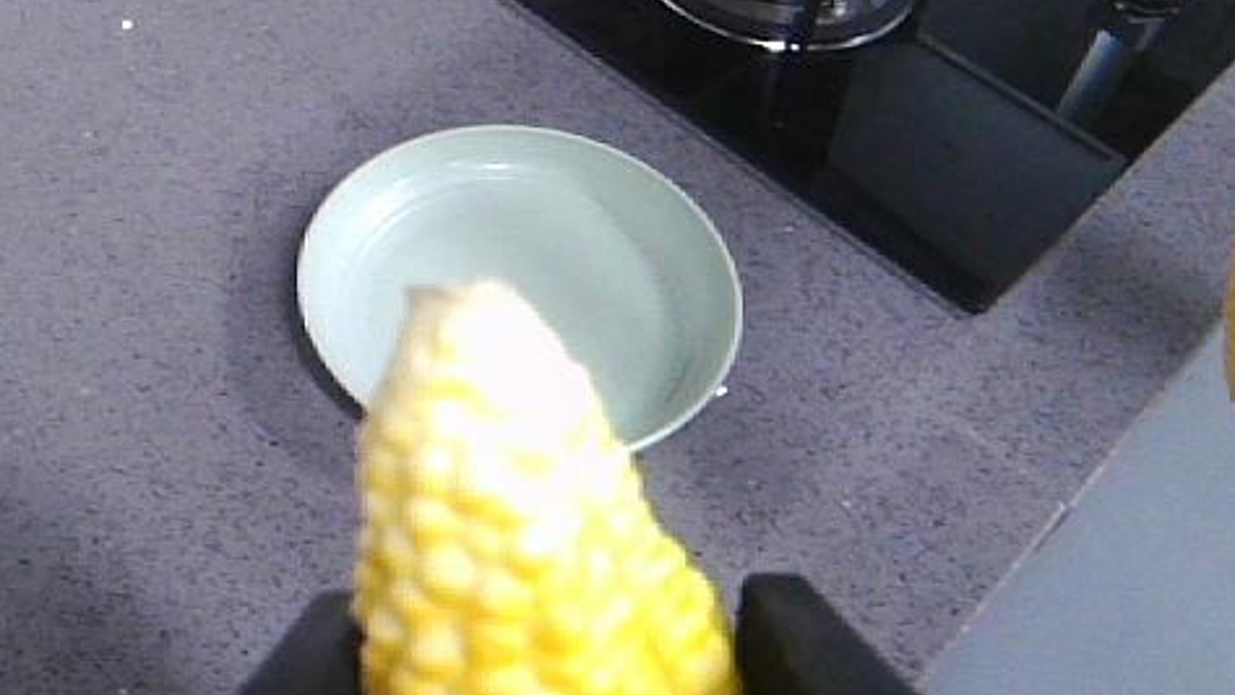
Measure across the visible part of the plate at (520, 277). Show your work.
Physical size: about 20.0 cm
Opposite edges: (304, 242), (741, 313)
Size in the image = sqrt((741 - 304)^2 + (313 - 242)^2) = 443 px
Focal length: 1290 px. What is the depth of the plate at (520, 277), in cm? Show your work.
Depth = focal length * physical size / size in the image = 1290 * 20.0 / 443 = 58.2 cm
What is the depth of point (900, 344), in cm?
61.4
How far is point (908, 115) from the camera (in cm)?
71.6
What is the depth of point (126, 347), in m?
0.556
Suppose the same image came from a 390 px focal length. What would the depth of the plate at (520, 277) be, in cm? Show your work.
Depth = focal length * physical size / size in the image = 390 * 20.0 / 443 = 17.6 cm
